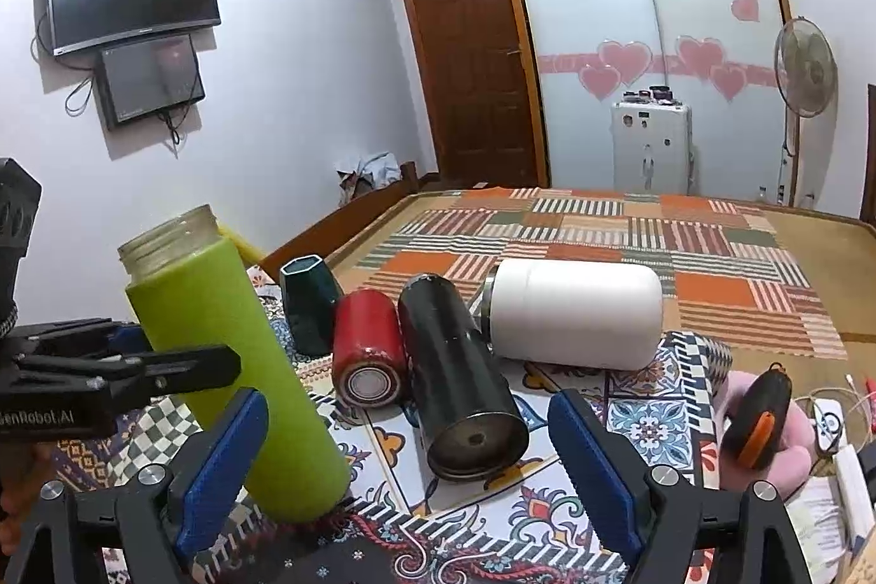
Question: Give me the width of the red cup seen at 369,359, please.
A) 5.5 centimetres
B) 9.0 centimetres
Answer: A

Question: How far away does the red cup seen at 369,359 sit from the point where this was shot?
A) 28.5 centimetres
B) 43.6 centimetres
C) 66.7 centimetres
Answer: A

